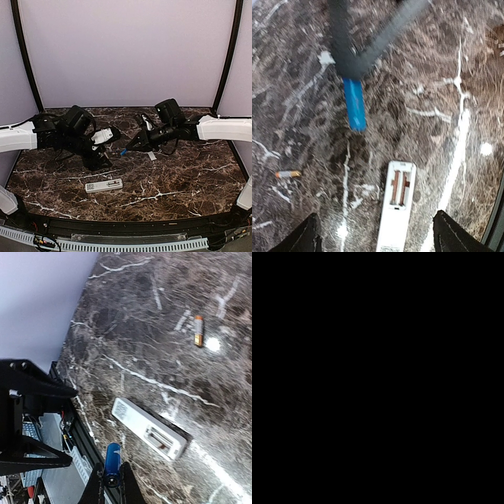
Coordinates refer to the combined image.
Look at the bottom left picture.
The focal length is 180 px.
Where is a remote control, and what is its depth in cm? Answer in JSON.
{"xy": [147, 428], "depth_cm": 26.2}
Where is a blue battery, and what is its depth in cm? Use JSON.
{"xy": [112, 461], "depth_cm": 10.3}
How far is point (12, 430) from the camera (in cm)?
18.2
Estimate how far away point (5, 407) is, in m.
0.166
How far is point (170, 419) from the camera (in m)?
0.254
